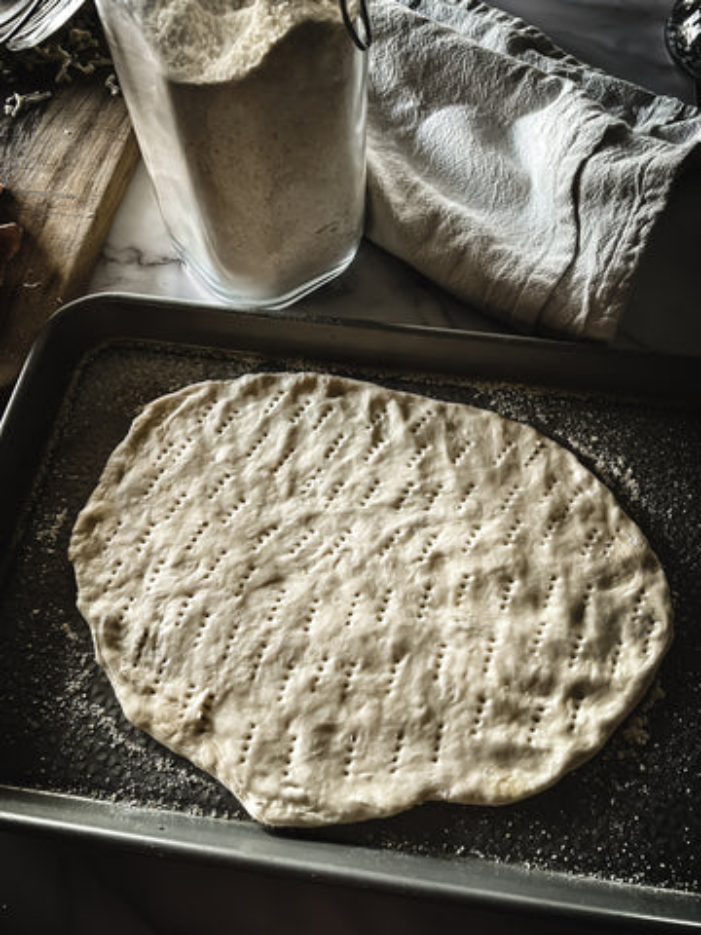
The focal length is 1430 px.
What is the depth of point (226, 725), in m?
0.67
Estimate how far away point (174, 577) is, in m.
0.70
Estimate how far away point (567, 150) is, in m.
0.77
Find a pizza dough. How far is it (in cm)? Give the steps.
Pixel: (363, 597)
Endpoints: (76, 538), (661, 655)
Size in pixels = sqrt((661 - 76)^2 + (655 - 538)^2) = 597 px
True size: about 29.0 cm
Distance = focal length * true size / size in pixels = 1430 * 29.0 / 597 = 69.5 cm
